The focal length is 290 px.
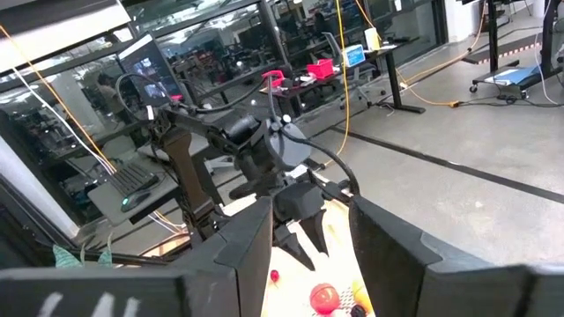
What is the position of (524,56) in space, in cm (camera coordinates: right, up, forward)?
(277.6, 120.7, 332.3)

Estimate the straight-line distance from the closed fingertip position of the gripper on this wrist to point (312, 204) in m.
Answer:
0.34

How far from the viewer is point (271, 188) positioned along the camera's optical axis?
45.8 cm

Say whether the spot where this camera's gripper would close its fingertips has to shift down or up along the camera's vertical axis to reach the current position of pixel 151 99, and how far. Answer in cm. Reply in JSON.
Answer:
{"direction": "up", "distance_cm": 32.8}

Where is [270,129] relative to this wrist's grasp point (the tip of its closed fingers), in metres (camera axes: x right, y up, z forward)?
(-0.036, 0.063, 0.316)

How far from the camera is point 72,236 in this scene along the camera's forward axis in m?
3.27

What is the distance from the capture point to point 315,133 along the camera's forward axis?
3644mm

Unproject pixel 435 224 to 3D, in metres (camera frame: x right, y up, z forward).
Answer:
(0.917, -0.406, 1.766)

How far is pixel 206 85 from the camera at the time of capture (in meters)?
3.69

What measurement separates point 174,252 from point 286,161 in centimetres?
61.7

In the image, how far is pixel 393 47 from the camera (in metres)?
2.77

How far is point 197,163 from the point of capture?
127.2 centimetres

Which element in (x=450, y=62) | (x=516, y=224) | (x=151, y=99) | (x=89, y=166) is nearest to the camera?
(x=151, y=99)

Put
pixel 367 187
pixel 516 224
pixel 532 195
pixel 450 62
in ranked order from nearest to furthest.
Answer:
pixel 516 224 → pixel 532 195 → pixel 367 187 → pixel 450 62

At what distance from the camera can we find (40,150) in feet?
10.67

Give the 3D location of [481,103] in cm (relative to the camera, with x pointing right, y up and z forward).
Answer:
(198.0, 57.5, 290.2)

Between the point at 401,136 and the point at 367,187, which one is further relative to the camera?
the point at 401,136

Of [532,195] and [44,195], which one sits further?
[44,195]

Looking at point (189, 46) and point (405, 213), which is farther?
point (189, 46)

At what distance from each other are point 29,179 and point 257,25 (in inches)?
124.54

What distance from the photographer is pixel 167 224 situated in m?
2.80

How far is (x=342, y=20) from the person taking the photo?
3.85 meters

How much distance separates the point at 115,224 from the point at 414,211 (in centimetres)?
173.0

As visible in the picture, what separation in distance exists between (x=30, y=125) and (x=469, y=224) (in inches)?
168.60

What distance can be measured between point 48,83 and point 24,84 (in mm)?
198

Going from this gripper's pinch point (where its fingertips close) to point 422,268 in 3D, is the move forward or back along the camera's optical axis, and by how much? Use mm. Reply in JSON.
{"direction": "back", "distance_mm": 51}

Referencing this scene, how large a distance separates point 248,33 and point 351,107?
169.8 cm
